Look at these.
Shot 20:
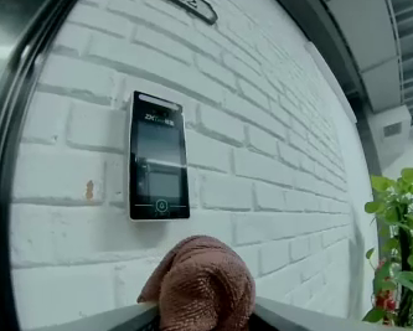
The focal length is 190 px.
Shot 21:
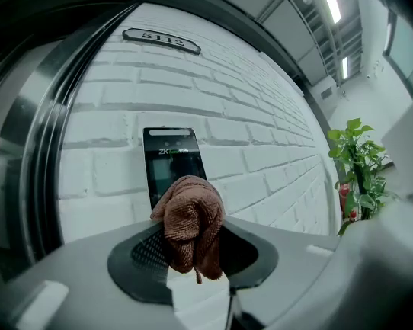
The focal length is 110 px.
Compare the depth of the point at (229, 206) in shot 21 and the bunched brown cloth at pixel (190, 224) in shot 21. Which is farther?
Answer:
The point at (229, 206) in shot 21
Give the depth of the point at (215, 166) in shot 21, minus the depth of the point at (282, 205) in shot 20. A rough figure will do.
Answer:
-22 centimeters
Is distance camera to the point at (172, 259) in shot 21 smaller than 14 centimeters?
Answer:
Yes
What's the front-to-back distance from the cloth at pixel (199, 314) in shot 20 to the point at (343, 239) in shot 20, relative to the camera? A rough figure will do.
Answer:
About 67 centimeters
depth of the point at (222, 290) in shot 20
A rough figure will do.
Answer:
About 7 centimeters
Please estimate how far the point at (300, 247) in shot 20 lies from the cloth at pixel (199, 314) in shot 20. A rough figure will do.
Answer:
About 46 centimeters
